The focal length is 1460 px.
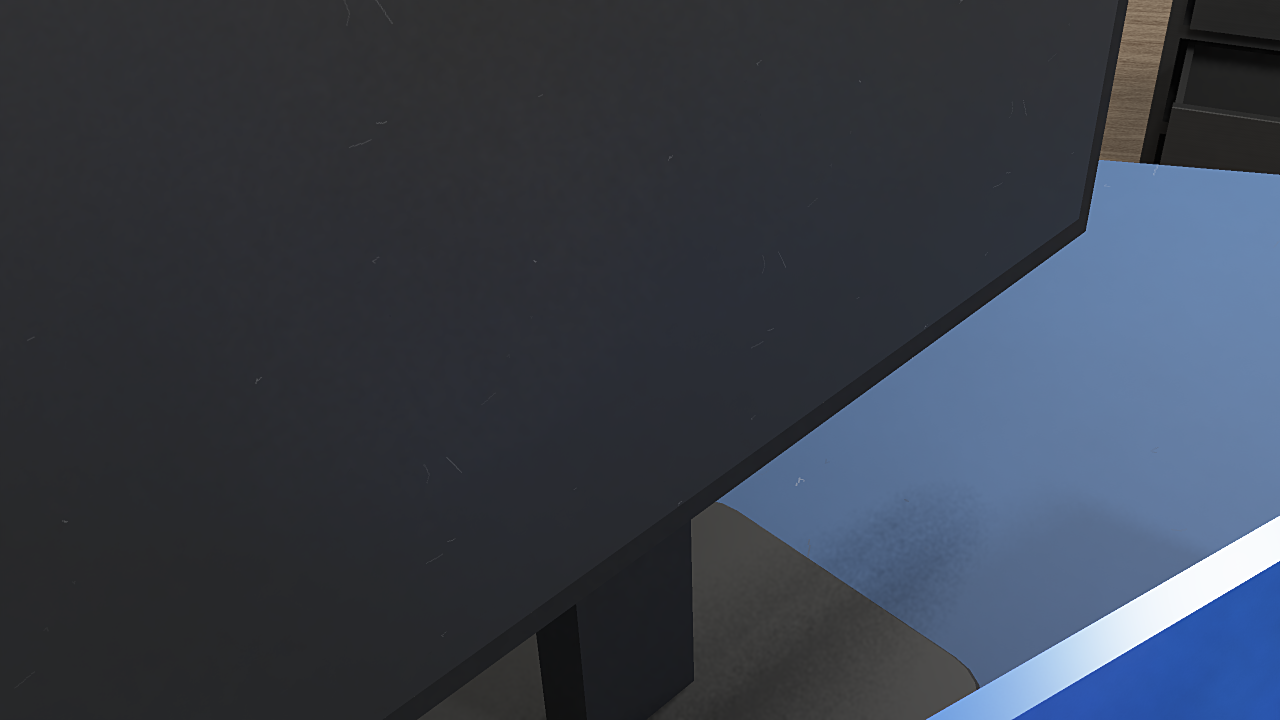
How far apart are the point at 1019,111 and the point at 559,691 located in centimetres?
27.2

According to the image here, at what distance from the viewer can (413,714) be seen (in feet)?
1.434

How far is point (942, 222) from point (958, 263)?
2.9cm

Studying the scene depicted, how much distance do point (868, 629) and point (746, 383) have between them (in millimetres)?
158

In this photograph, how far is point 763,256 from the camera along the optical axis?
461 millimetres

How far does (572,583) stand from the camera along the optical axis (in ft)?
1.531

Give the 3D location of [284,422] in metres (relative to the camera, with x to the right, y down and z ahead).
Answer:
(-0.085, 0.015, 0.348)

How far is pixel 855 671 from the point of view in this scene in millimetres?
576

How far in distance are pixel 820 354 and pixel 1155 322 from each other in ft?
1.051

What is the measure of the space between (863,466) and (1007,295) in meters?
0.160

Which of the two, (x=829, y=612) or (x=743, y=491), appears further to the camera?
(x=743, y=491)

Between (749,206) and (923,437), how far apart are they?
285 millimetres

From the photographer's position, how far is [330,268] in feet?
1.105

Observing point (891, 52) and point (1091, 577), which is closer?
point (891, 52)

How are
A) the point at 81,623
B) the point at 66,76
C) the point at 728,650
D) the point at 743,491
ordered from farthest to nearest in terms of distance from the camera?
the point at 743,491
the point at 728,650
the point at 81,623
the point at 66,76

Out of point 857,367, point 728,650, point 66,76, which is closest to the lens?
point 66,76

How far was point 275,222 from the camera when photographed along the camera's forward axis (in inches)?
12.59

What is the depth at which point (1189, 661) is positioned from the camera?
1.546 ft

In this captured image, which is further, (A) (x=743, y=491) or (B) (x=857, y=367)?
(A) (x=743, y=491)

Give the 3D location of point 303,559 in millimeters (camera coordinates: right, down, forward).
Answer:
(-86, 51, 373)

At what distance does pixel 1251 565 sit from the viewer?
466 millimetres

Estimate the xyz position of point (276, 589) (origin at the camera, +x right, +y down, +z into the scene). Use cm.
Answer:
(-9.2, 5.8, 37.1)

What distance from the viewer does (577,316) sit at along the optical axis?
0.408 m
